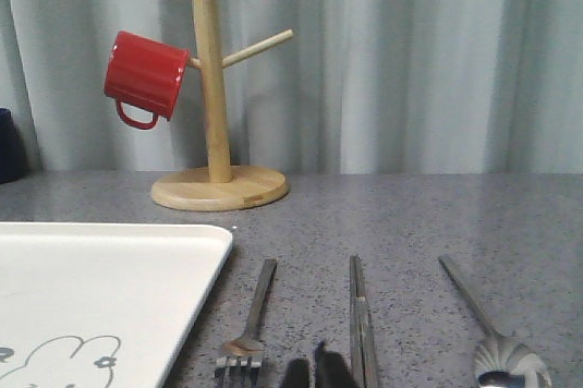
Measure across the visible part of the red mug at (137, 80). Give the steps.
Actual size ~ 6.7 cm
Opposite edges: (107, 72), (178, 93)
Size in the image = sqrt((178 - 107)**2 + (93 - 72)**2) = 74 px
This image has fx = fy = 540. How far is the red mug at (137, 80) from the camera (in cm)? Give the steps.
Distance from the camera = focal length * actual size / size in the image = 540 * 6.7 / 74 = 48.9 cm
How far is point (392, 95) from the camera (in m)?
0.631
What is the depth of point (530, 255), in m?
0.426
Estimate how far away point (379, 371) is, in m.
0.288
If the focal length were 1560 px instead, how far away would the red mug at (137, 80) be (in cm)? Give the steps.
Distance from the camera = focal length * actual size / size in the image = 1560 * 6.7 / 74 = 141.2 cm
